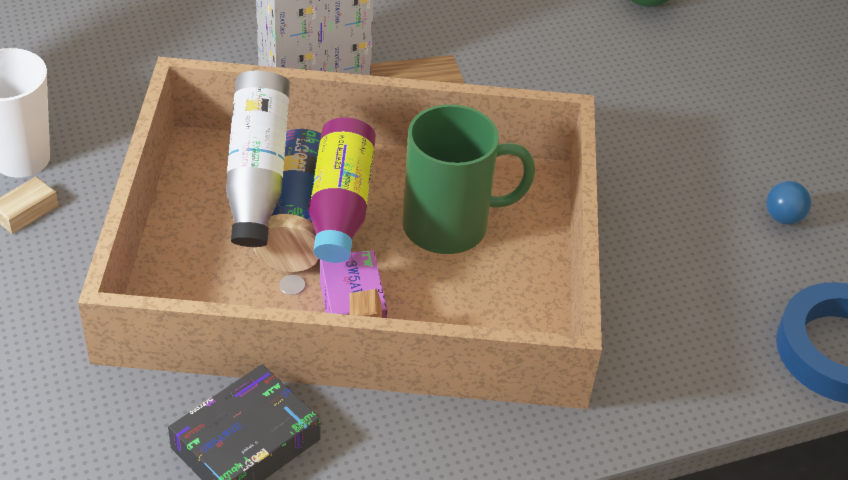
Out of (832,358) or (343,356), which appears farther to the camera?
(832,358)

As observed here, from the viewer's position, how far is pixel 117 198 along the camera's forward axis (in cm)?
110.3

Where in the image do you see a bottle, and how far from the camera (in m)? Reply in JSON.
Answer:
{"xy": [341, 186], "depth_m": 1.098}

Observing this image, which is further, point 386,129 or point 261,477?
point 386,129

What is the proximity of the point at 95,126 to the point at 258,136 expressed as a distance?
24.6 centimetres

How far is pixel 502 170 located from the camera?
4.129ft

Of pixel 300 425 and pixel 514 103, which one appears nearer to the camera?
pixel 300 425

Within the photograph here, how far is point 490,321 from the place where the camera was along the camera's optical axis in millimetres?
1130

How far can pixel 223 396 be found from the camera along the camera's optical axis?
3.369 feet

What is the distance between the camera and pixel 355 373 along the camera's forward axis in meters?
1.063

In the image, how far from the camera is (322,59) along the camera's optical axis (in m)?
1.289

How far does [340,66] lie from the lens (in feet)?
4.280

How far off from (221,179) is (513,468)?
0.395m

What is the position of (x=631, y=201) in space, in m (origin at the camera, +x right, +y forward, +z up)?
(0.192, 1.244, 0.036)

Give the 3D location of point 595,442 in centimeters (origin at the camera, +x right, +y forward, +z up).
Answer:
(13.4, 105.4, -15.9)

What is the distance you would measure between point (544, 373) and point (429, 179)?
7.61 inches

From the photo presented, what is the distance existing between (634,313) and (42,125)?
545 mm

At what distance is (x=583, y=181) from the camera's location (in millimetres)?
1150

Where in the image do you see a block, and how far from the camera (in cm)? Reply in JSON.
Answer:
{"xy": [26, 204], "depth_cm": 116.8}
